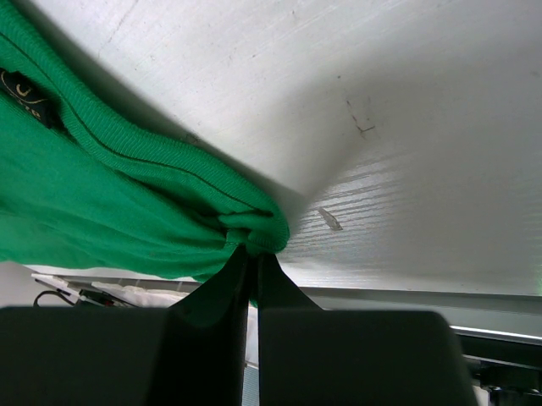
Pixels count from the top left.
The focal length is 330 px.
How far do you reckon the surface at (152,74) is from the neck label seen at (25,95), in centimetres?
Straight line: 4.2 cm.

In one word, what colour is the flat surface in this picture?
White

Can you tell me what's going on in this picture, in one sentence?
A dark two-fingered gripper is pinching the edge of a green piece of clothing over a scuffed, pale flat surface.

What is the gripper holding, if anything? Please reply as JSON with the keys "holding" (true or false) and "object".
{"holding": true, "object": "green garment"}

How far is the surface at (103,77) located from the surface at (406,291), in centimetres?
About 13.7 cm, straight-line.

The neck label seen at (25,95) vs the surface at (36,375): is the first one farther from the camera? Yes or no?
Yes

Assess if the surface at (271,148) is at a larger distance from the camera than the surface at (358,285). Yes or no?
No

